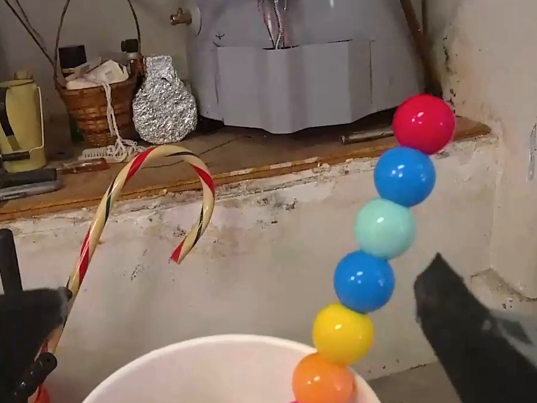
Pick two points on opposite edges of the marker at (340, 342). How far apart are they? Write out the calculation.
Real size: about 1.7 cm
Opposite edges: (313, 330), (366, 353)
Size in pixels = sqrt((366 - 313)^2 + (353 - 330)^2) = 58 px
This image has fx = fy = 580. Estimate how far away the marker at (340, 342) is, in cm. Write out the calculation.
Distance from the camera = focal length * real size / size in pixels = 580 * 1.7 / 58 = 17.0 cm
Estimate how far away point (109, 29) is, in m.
1.562
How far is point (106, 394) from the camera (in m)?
0.172
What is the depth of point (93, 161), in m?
1.290
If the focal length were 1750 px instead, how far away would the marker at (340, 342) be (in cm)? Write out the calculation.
Distance from the camera = focal length * real size / size in pixels = 1750 * 1.7 / 58 = 51.3 cm
